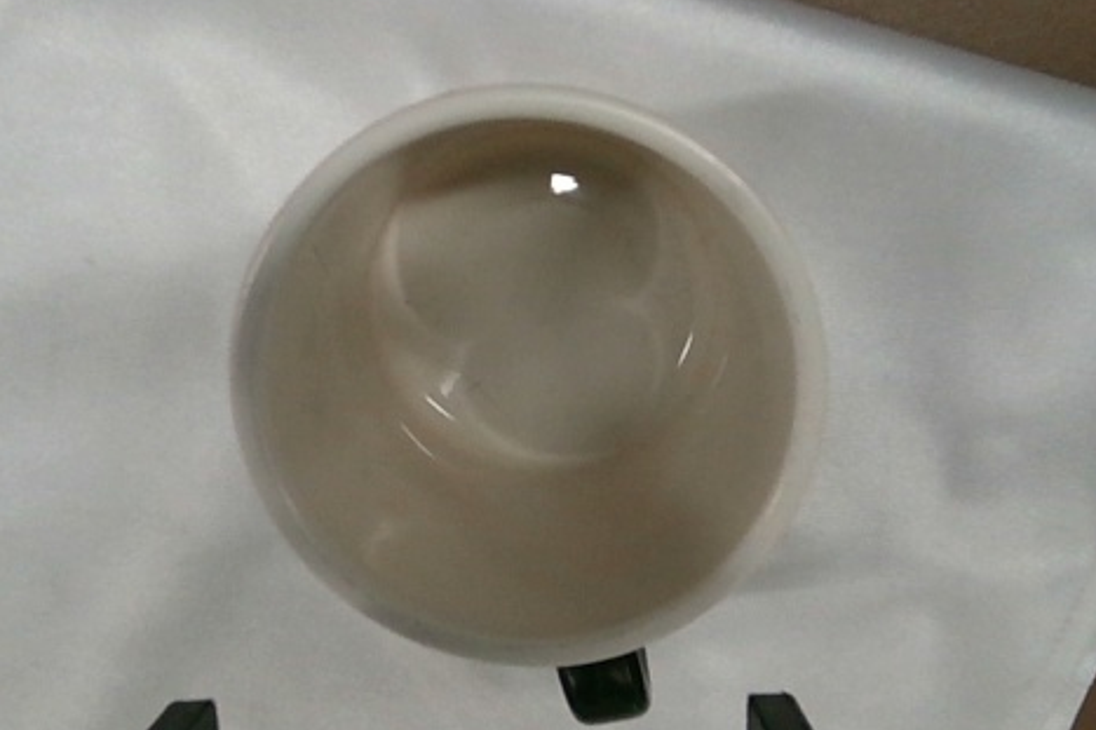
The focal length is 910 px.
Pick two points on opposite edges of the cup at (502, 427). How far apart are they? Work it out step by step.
True size ≈ 12.8 cm
Edge pixels: (400, 632), (656, 120)
Size in pixels = √((656 - 400)² + (632 - 120)²) = 572 px
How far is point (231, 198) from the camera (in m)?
0.225
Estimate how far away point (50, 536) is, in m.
0.250
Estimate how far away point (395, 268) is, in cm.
22.6
